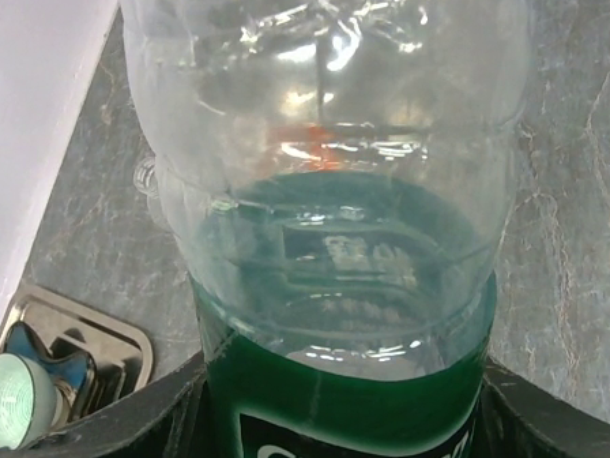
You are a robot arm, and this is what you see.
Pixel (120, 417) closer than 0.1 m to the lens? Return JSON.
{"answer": true}
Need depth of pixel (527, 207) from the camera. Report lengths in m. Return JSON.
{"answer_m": 0.423}
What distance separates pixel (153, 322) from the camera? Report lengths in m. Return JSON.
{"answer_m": 0.582}
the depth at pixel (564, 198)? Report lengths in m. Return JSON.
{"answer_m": 0.411}
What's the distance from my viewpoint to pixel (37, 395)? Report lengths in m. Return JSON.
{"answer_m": 0.546}
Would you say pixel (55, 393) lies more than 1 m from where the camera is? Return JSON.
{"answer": false}
